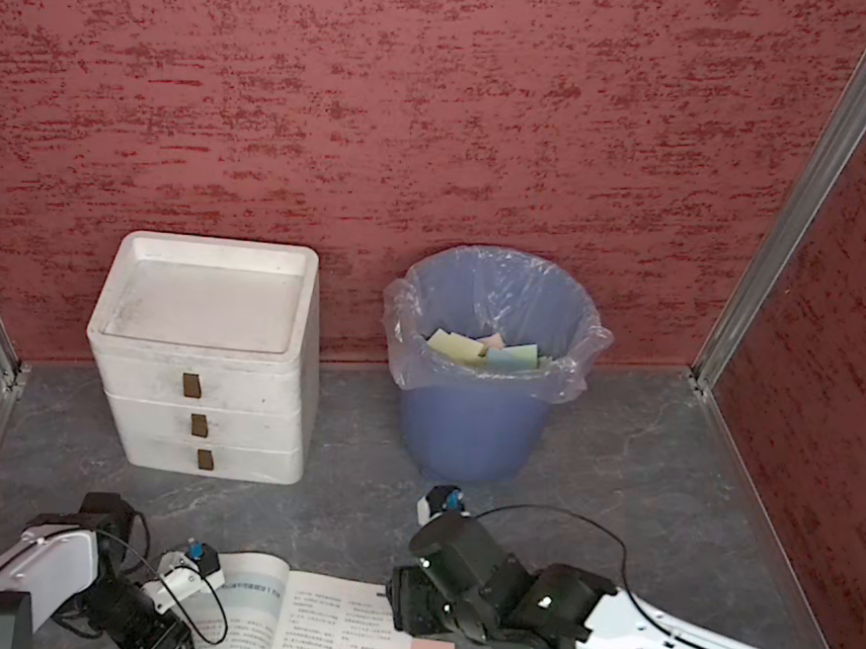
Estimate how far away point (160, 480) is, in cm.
108.5
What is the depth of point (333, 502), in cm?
105.4
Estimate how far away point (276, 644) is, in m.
0.91
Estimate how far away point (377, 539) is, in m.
1.03
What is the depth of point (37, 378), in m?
1.22
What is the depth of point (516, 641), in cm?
57.9
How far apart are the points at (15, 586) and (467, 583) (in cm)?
35.9
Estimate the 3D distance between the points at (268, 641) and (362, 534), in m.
0.21
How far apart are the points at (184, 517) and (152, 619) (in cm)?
24.8
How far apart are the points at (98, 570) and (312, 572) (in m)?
0.36
